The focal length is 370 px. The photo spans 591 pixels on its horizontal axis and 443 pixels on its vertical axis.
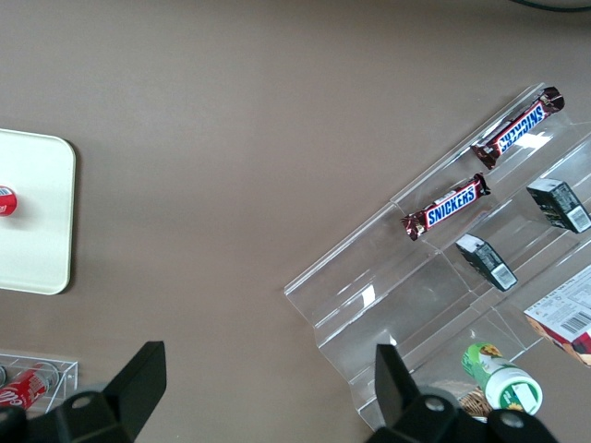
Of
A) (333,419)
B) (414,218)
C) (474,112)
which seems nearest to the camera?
(414,218)

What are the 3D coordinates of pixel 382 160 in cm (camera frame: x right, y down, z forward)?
(13.2, -9.5, 59.2)

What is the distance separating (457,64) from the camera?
0.57 metres

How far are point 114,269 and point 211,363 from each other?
23.0cm

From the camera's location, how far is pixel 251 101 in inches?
22.80

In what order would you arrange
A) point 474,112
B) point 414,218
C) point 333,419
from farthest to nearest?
1. point 333,419
2. point 474,112
3. point 414,218

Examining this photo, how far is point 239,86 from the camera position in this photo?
1.890 ft

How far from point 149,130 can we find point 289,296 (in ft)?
1.16

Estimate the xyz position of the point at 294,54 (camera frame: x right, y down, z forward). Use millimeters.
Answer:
(-11, -254, 568)

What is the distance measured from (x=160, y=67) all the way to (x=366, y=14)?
0.33m

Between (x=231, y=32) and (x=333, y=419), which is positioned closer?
(x=231, y=32)

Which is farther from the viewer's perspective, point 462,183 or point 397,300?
point 397,300

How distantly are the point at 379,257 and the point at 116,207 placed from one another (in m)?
0.44

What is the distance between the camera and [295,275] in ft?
2.02

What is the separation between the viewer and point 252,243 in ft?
2.00

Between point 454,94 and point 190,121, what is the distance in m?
0.42

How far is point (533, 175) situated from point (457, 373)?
0.33 metres

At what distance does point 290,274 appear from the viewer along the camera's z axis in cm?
61.5

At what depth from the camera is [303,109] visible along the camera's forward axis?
0.58 metres

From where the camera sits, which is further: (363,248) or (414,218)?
(363,248)

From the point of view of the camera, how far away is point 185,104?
58.1 cm

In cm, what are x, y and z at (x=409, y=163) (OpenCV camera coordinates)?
(17.5, -8.9, 59.3)

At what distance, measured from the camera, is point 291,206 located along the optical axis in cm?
60.2
